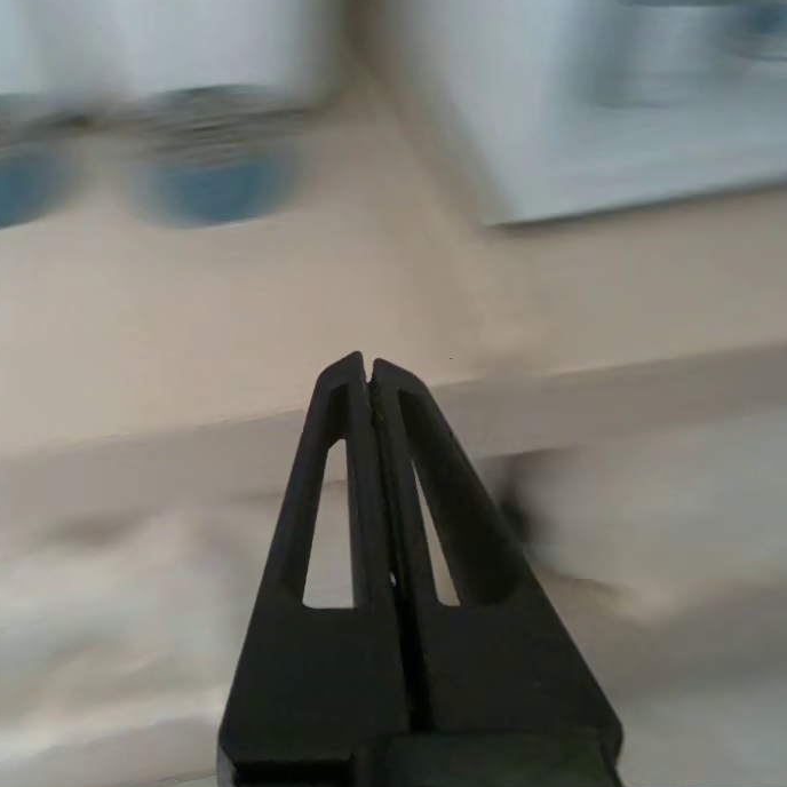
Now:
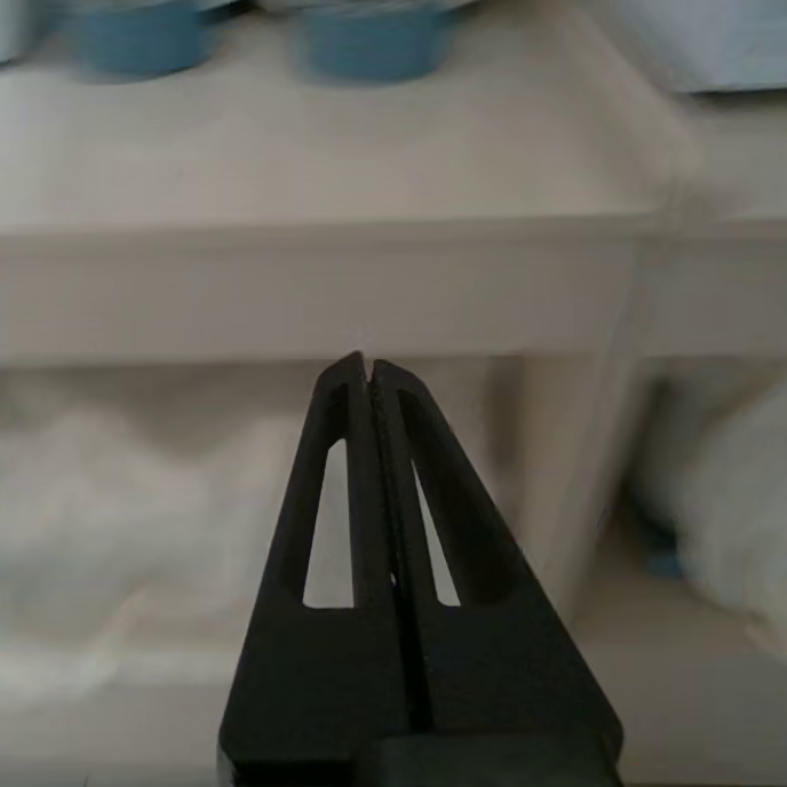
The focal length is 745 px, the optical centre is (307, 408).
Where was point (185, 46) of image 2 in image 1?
[30, 192]
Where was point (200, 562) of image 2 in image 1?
[121, 629]
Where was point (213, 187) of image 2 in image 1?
[85, 382]
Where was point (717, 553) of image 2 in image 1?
[567, 547]
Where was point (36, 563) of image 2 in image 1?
out of view
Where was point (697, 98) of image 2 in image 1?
[503, 227]
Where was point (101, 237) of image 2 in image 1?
out of view
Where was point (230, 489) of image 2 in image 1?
[139, 567]
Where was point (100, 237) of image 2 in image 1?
out of view
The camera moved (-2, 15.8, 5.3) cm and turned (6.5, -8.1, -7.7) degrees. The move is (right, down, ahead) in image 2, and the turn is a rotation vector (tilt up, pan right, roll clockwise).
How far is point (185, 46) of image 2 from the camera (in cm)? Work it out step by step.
In image 1: (30, 192)
Lens distortion: small
Without the rotation = (30, 192) rotated by (-6.5, 8.1, 7.7) degrees = (174, 262)
Shift in y = 262 − 46 = 216 px
Pixels from centre = 262 − 408 = -146 px
Depth = (focal length × move down − pixels from centre × move ahead) / shift = (745 × 15.8 − (-146) × 5.3) / 216 = (11771 − (-773.8)) / 216 = 12544.8 / 216 = 58.1 cm
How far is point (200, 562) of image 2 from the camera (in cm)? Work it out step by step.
In image 1: (121, 629)
Lens distortion: small
Without the rotation = (121, 629) rotated by (-6.5, 8.1, 7.7) degrees = (191, 696)
Shift in y = 696 − 562 = 134 px
Pixels from centre = 696 − 408 = 288 px
Depth = (focal length × move down − pixels from centre × move ahead) / shift = (745 × 15.8 − 288 × 5.3) / 134 = (11771 − 1526.4) / 134 = 10244.6 / 134 = 76.5 cm
